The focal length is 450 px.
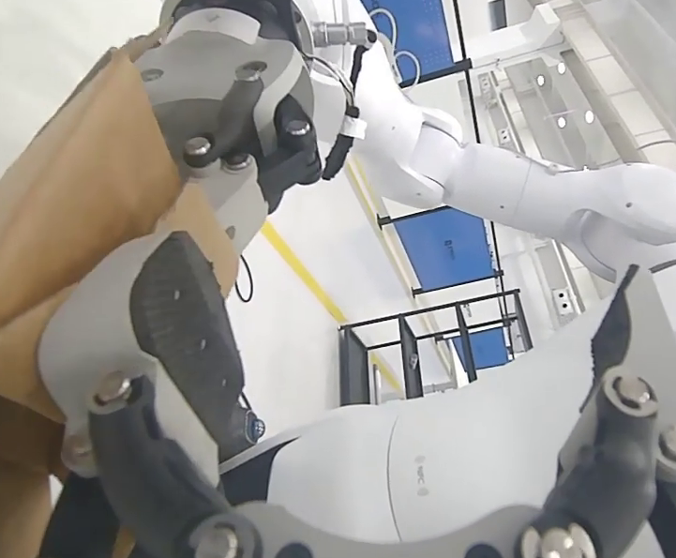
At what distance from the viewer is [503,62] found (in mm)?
5541

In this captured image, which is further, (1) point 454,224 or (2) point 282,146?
(1) point 454,224

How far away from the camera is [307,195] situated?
2.794 m

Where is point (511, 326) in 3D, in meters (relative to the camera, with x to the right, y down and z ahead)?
(1.345, 0.377, 3.387)

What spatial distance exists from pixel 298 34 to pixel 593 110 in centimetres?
625.6

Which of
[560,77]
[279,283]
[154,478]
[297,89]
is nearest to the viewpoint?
[154,478]

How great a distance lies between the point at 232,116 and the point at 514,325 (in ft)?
11.772

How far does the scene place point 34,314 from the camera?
8.8 centimetres

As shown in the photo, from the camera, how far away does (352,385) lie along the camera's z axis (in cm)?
267.8

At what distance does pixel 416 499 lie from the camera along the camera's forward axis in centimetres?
45.8

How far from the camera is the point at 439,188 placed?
19.79 inches

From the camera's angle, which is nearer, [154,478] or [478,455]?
[154,478]

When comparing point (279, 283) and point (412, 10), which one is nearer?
point (279, 283)

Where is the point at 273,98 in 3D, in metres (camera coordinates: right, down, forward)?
(-0.023, -0.063, 0.156)

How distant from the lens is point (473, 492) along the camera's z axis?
423mm

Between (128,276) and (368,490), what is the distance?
0.467 meters

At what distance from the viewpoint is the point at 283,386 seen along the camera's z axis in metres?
1.997

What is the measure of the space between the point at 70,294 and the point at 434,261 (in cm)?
457.7

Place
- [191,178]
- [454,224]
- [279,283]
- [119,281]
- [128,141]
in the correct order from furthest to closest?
[454,224]
[279,283]
[191,178]
[128,141]
[119,281]

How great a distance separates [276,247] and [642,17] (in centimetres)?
518.0

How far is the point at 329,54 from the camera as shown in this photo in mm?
238

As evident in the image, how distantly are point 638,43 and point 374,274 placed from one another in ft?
13.899

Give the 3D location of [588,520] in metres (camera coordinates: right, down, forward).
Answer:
(0.035, 0.034, 0.060)
